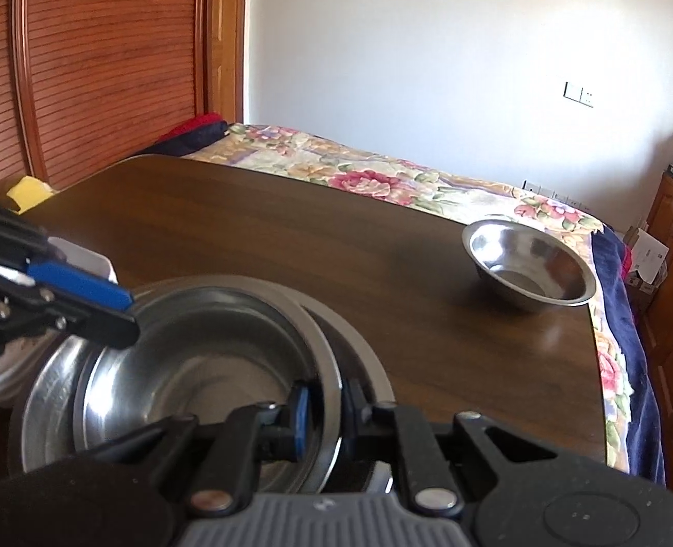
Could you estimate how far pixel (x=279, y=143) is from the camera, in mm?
1339 mm.
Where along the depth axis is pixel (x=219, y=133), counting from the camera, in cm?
Around 128.7 cm.
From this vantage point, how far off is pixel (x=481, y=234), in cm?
About 34.3 cm from the camera.
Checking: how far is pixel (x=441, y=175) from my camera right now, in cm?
128.3 cm.
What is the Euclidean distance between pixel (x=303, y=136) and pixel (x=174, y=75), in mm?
The distance is about 557 mm.
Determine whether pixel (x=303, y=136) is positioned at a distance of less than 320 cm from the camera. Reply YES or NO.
YES
